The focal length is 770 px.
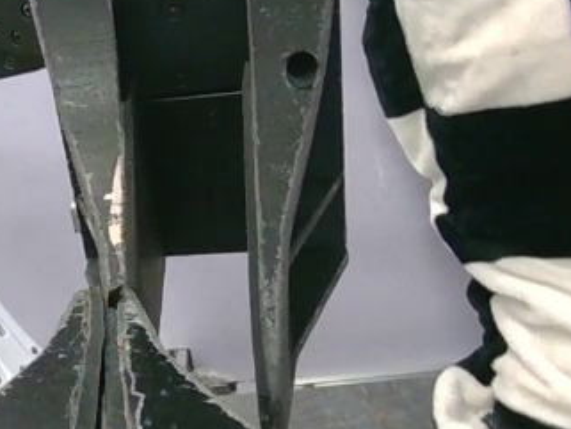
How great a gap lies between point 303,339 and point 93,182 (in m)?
0.06

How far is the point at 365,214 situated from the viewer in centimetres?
75.5

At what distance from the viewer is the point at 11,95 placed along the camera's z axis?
2.269 feet

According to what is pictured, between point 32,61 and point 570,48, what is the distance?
337 millimetres

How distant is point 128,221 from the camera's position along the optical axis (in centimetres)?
17.4

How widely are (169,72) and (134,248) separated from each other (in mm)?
57

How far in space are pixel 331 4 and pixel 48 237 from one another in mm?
625

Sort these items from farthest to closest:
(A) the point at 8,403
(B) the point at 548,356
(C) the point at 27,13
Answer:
1. (B) the point at 548,356
2. (C) the point at 27,13
3. (A) the point at 8,403

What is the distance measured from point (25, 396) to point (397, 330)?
730mm

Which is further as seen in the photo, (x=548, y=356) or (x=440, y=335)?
(x=440, y=335)

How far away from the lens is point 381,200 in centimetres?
74.9

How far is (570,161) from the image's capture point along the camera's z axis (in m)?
0.55

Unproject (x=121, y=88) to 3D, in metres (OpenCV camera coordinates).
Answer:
(-0.040, -0.031, 0.186)

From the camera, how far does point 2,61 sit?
313mm

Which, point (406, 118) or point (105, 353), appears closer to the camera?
point (105, 353)

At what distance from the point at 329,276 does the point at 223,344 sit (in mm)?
613

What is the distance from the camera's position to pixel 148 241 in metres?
0.19

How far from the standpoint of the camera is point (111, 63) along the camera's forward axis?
18.1 centimetres

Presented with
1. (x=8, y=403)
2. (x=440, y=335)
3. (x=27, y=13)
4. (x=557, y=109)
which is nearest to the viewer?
(x=8, y=403)

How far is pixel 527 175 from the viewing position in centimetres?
56.8

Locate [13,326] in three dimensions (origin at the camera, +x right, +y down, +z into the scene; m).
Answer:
(-0.170, 0.071, 0.462)

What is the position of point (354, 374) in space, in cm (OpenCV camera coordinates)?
(6.6, 16.2, 81.0)

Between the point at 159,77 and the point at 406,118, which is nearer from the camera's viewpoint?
the point at 159,77
